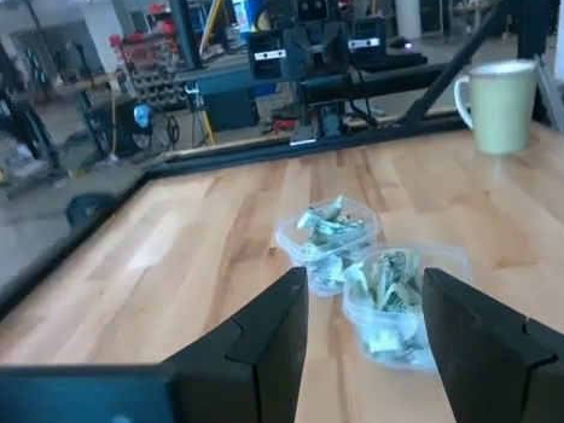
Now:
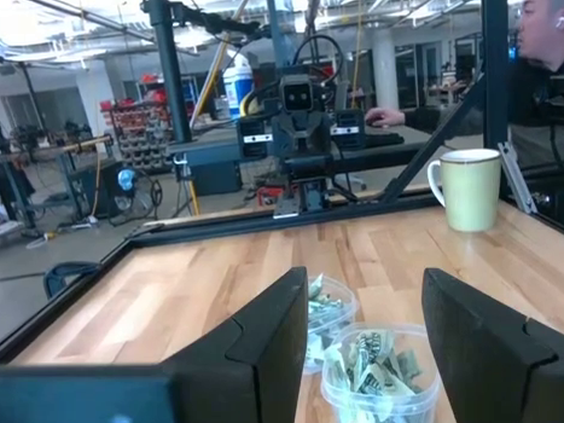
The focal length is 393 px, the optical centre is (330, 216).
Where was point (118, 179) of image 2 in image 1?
[134, 116]
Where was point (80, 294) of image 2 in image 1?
[101, 223]
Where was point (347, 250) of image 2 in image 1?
[367, 176]
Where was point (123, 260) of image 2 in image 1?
[141, 190]
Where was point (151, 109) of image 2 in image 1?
[161, 41]
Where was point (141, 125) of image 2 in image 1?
[153, 58]
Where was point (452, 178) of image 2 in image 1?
[481, 95]
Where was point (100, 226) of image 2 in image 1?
[122, 164]
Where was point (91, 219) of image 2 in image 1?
[112, 157]
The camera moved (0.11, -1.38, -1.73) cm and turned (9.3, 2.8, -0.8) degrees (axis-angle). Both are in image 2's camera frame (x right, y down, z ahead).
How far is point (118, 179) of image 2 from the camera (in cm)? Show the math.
Same point in image 1: (134, 116)
Lens distortion: small
Corrected for the turn = (134, 116) rotated by (-9.3, -2.8, 0.8) degrees = (116, 177)
Shift in x = 116 - 118 = -2 px, too small to triangulate
Depth ≈ 346.7 cm
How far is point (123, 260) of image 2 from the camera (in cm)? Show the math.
Same point in image 1: (141, 190)
Lens distortion: small
Corrected for the turn = (141, 190) rotated by (-9.3, -2.8, 0.8) degrees = (116, 251)
Shift in y = 251 - 260 = -9 px, too small to triangulate
Depth ≈ 52.5 cm
